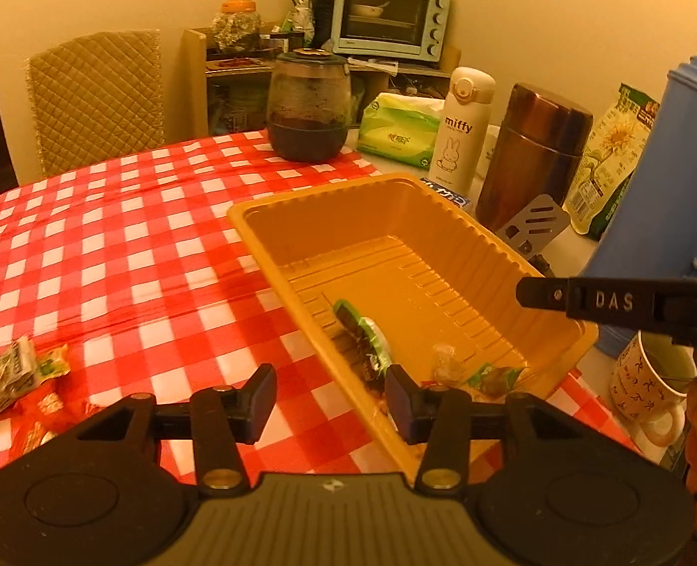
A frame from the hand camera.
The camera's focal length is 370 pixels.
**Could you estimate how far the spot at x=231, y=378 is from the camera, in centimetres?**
about 26 cm

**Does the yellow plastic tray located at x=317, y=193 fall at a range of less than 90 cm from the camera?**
yes

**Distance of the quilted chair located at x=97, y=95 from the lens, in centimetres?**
about 81 cm

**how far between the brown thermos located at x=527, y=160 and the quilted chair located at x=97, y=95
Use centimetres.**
about 111 cm

